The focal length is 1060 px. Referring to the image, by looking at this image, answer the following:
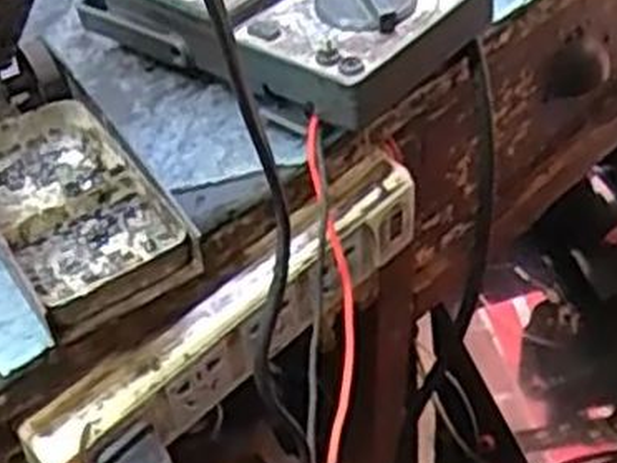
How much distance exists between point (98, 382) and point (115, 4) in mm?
198

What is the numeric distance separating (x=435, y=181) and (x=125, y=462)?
283mm

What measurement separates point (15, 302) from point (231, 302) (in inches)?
3.56

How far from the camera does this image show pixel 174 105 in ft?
1.67

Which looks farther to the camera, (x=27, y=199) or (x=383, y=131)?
(x=383, y=131)

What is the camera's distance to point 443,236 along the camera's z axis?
0.68 meters

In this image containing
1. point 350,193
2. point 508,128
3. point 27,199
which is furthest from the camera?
point 508,128

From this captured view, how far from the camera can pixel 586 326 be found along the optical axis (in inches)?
51.08

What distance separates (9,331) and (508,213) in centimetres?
40.0

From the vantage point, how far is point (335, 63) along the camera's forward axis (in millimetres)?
452

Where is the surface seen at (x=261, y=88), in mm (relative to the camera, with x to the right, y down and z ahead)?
(-22, -66, 484)

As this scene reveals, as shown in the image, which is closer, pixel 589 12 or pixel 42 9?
pixel 42 9

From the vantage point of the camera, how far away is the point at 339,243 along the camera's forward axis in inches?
18.93

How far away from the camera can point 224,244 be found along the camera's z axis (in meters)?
0.46

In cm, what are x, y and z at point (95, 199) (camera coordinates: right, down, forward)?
(-9.1, -1.3, 45.0)

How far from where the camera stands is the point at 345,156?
497 millimetres

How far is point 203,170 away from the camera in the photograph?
476 mm

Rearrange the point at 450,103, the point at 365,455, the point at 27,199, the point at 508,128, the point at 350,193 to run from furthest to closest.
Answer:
the point at 365,455 > the point at 508,128 > the point at 450,103 > the point at 350,193 > the point at 27,199

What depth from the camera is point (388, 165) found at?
19.89 inches

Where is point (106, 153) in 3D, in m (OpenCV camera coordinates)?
(-0.090, -0.035, 0.469)

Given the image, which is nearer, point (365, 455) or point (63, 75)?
point (63, 75)

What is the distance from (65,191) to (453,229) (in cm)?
29.3

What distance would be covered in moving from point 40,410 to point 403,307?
0.30 metres
